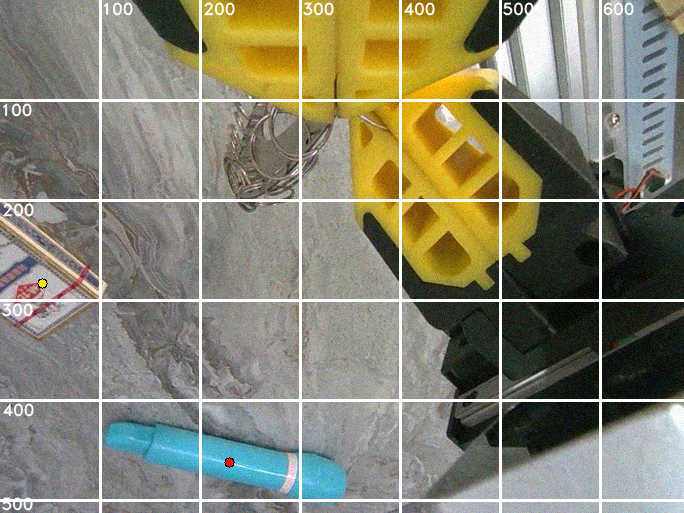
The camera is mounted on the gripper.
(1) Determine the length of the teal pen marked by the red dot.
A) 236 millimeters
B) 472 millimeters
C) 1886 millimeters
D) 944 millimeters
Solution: A
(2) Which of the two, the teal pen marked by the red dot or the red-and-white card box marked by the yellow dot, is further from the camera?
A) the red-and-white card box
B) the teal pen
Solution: B
